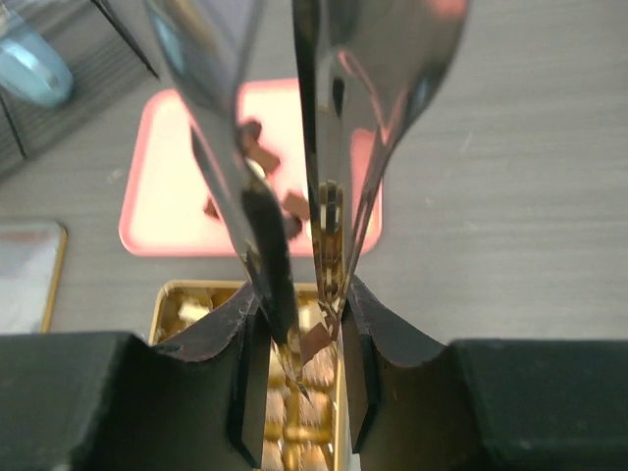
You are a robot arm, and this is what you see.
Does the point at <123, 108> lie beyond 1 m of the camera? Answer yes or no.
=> No
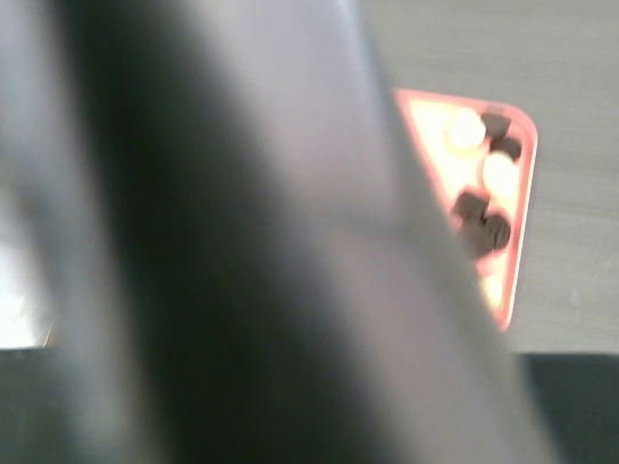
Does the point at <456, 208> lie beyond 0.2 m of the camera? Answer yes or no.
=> Yes
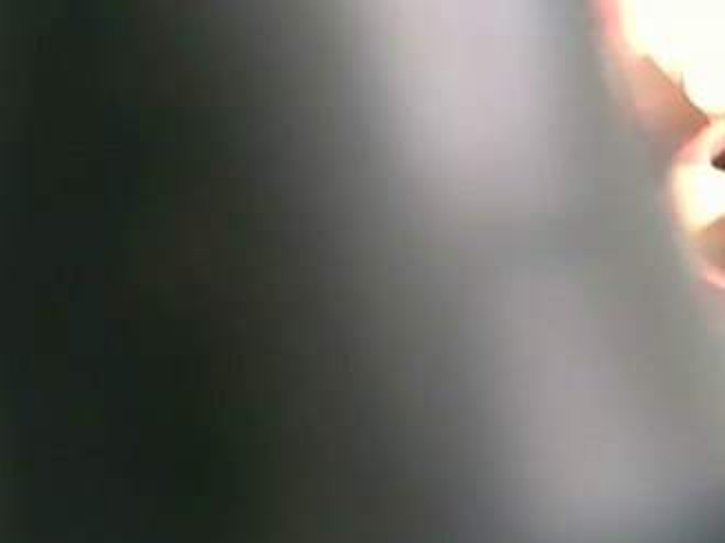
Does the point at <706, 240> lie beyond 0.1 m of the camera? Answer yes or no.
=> Yes
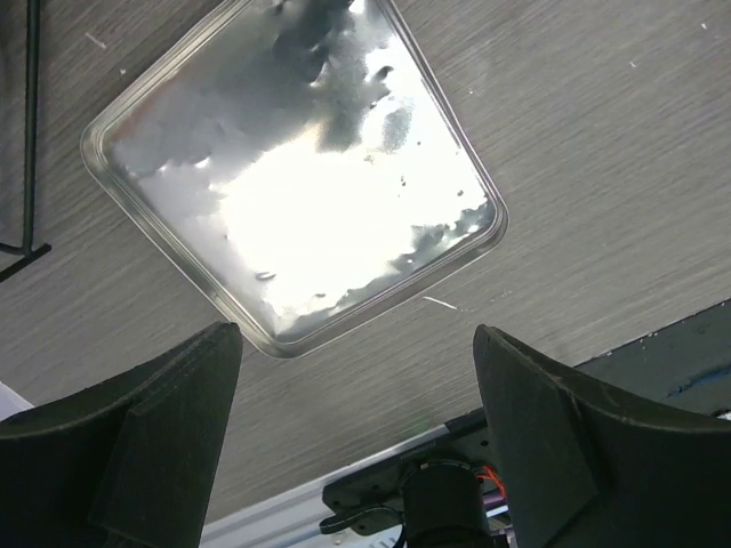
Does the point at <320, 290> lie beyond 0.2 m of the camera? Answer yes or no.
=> Yes
